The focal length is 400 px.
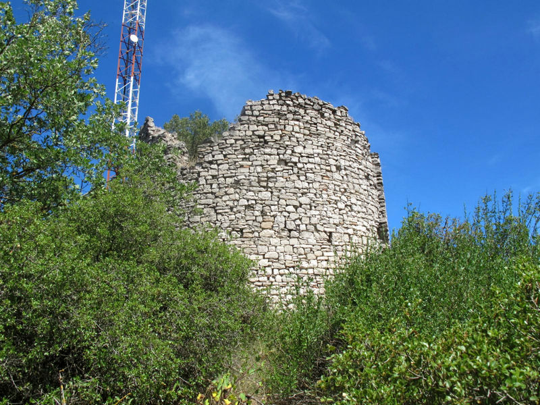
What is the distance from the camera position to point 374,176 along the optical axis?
10.4 metres

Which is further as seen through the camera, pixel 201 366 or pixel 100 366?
pixel 201 366

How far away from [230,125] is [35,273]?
5.42 metres

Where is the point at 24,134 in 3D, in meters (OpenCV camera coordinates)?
(-4.24, -1.17, 6.88)

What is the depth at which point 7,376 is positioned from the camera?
4.56 meters

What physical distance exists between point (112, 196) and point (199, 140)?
12116mm

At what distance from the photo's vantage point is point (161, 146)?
902cm

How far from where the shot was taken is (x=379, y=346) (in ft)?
13.8

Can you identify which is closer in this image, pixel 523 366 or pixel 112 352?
pixel 523 366

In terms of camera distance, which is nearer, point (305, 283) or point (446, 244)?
point (305, 283)

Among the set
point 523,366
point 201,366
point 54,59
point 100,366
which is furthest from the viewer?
point 54,59

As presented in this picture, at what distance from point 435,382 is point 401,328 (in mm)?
768

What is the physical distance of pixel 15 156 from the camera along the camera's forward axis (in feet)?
23.1

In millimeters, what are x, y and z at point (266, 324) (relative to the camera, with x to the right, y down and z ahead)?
(-61, 2002, 6535)

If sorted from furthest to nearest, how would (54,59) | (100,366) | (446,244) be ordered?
(446,244)
(54,59)
(100,366)

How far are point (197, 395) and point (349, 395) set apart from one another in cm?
252

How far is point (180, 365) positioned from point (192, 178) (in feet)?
14.7

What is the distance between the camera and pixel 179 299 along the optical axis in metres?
5.75

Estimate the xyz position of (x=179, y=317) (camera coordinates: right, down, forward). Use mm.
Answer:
(-1270, 1610, 5562)

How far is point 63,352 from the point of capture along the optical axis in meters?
5.15

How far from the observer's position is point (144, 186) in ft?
24.3

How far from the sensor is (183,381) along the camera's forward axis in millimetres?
5586

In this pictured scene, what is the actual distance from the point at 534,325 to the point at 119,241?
541 centimetres
